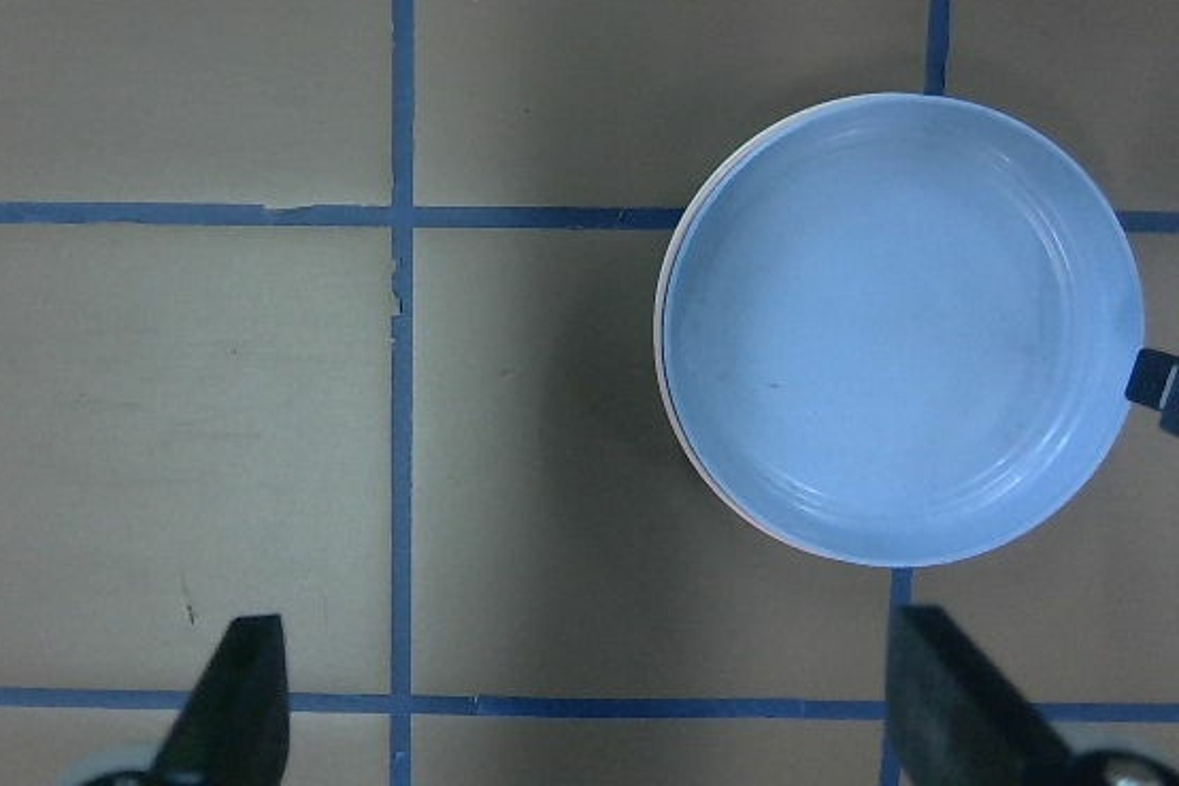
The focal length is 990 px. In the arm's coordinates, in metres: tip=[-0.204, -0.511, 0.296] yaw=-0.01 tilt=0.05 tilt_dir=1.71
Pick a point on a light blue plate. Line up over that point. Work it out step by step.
Light blue plate: pixel (897, 316)
Where the gripper would land: (540, 356)
Offset right in the image ~ 0.165 m
Offset up in the image ~ 0.017 m
Image right, in the arm's axes = (cos(yaw), sin(yaw)) = (cos(-0.01), sin(-0.01)) = (1.000, -0.010)
Image up, in the arm's axes = (-sin(yaw), cos(yaw)) = (0.010, 1.000)
Move = offset right * image right + offset up * image up = 0.165 * (1.000, -0.010) + 0.017 * (0.010, 1.000) = (0.165, 0.015) m
Target = tip + move = (-0.204, -0.511) + (0.165, 0.015) = (-0.039, -0.496) m
Distance to move = sqrt(0.165**2 + 0.015**2) = 0.166 m
Lined up already (within 0.02 m)? 0.166 >= 0.02, so no
